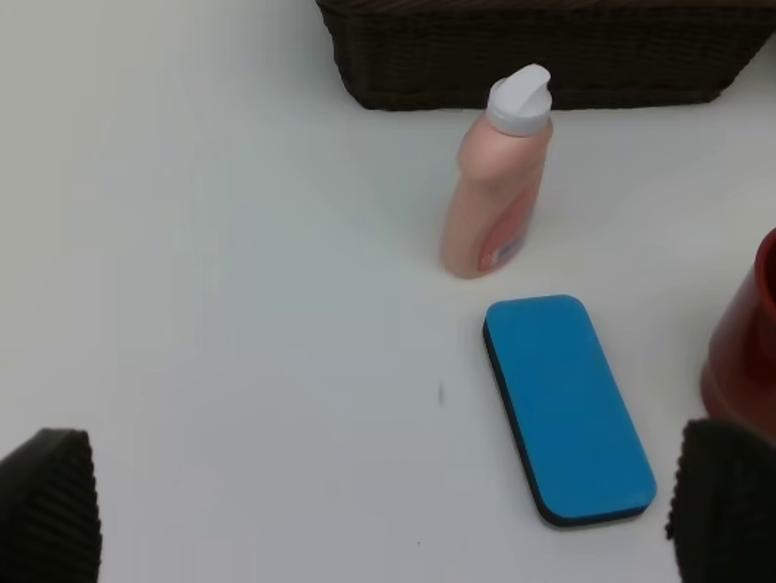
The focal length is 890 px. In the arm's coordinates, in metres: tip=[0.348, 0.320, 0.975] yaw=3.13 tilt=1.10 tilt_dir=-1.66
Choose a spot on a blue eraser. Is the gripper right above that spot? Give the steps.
Blue eraser: at (570, 409)
Going straight down, the gripper lands: below the image
Gap right in the image ≈ 0.131 m
Gap up in the image ≈ 0.144 m
Image right, in the arm's axes = (cos(yaw), sin(yaw)) = (cos(3.13), sin(3.13)) = (-1.000, 0.012)
Image up, in the arm's axes = (-sin(yaw), cos(yaw)) = (-0.012, -1.000)
Move = gap right * image right + gap up * image up = 0.131 * (-1.000, 0.012) + 0.144 * (-0.012, -1.000) = (-0.133, -0.142) m
Goal = tip + move = (0.348, 0.320) + (-0.133, -0.142) = (0.215, 0.178) m
Distance to move = sqrt((-0.133)^2 + (-0.142)^2) = 0.195 m
Lined up (within 0.02 m)? 0.195 >= 0.02, so no
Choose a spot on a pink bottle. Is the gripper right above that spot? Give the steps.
Pink bottle: at (498, 180)
Going straight down, the gripper lands: below the image
Gap right in the image ≈ 0.090 m
Gap up in the image ≈ 0.226 m
Image right, in the arm's axes = (cos(yaw), sin(yaw)) = (cos(3.13), sin(3.13)) = (-1.000, 0.012)
Image up, in the arm's axes = (-sin(yaw), cos(yaw)) = (-0.012, -1.000)
Move = gap right * image right + gap up * image up = 0.090 * (-1.000, 0.012) + 0.226 * (-0.012, -1.000) = (-0.093, -0.225) m
Goal = tip + move = (0.348, 0.320) + (-0.093, -0.225) = (0.255, 0.095) m
Distance to move = sqrt((-0.093)^2 + (-0.225)^2) = 0.243 m
Lined up (within 0.02 m)? 0.243 >= 0.02, so no
